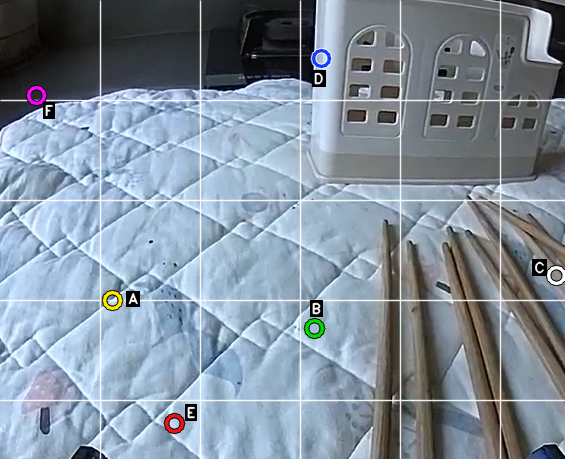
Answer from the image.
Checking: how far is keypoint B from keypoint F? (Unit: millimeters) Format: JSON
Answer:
{"estimate_mm": 637}
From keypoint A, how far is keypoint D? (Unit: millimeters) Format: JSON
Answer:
{"estimate_mm": 216}
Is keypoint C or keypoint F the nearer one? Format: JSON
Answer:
{"estimate": "keypoint C"}
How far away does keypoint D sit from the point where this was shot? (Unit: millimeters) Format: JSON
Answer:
{"estimate_mm": 359}
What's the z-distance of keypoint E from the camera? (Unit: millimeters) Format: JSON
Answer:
{"estimate_mm": 207}
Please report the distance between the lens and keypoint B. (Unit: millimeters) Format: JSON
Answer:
{"estimate_mm": 256}
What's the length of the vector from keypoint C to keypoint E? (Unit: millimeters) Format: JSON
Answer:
{"estimate_mm": 239}
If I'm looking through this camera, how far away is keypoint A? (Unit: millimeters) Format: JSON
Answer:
{"estimate_mm": 278}
